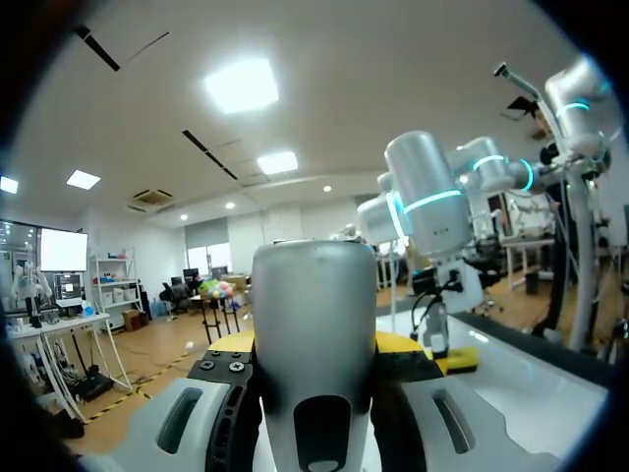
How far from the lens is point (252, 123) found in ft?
6.838

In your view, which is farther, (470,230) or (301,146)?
(301,146)

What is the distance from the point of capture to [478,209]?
4.096m

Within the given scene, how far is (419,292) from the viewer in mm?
289

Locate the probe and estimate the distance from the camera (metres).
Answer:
(314,335), 0.066 metres

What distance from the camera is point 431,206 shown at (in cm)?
25.6

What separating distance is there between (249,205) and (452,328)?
491.6 cm

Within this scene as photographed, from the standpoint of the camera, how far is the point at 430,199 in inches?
10.10

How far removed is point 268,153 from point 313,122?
93.5 centimetres

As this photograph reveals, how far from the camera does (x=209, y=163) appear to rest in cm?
271.2

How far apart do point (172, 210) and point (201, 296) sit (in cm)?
309.9

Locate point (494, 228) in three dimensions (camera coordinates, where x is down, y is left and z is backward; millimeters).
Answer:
(-364, -4411, -3852)

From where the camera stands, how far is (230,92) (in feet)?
4.609

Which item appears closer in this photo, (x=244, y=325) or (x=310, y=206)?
(x=244, y=325)

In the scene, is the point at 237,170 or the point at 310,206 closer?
the point at 237,170

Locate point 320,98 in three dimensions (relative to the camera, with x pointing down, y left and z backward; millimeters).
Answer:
(-1570, -17, -1875)

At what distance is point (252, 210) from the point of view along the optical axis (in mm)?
5083

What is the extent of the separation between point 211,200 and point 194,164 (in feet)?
4.862
